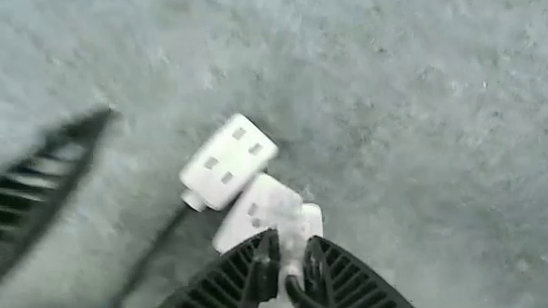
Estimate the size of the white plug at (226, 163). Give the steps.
Actual span ≈ 5.7 cm
Opposite edges: (188, 203), (259, 130)
Span in the image = √((259 − 188)² + (203 − 130)²) = 102 px
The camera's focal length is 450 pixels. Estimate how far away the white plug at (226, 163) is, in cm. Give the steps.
Depth = focal length × actual span / span in the image = 450 × 5.7 / 102 = 25.1 cm
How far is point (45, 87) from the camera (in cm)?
25.6
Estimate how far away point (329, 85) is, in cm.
26.1
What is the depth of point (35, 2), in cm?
25.4
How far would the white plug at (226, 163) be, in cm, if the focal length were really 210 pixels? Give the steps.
Depth = focal length × actual span / span in the image = 210 × 5.7 / 102 = 11.7 cm
